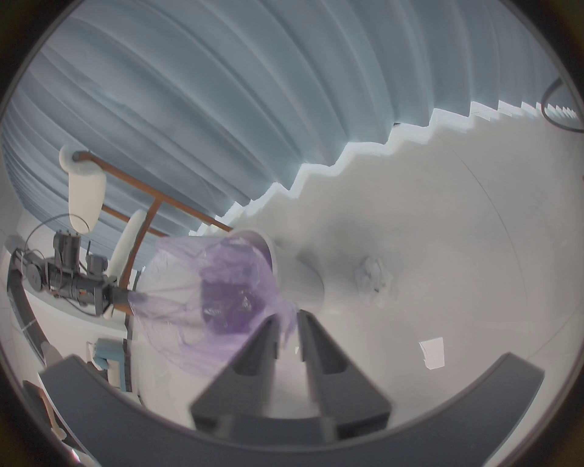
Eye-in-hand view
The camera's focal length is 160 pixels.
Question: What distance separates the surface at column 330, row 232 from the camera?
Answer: About 46.3 centimeters.

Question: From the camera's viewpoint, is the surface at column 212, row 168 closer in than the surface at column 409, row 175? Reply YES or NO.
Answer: NO.

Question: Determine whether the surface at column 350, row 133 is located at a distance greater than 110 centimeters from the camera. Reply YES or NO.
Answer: NO.

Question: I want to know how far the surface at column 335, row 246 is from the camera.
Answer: About 43.5 centimeters.

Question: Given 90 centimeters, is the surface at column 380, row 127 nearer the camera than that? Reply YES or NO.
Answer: YES.

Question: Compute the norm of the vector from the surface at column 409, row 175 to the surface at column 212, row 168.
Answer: About 68.5 centimeters.

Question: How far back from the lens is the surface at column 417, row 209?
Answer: About 33.2 centimeters.

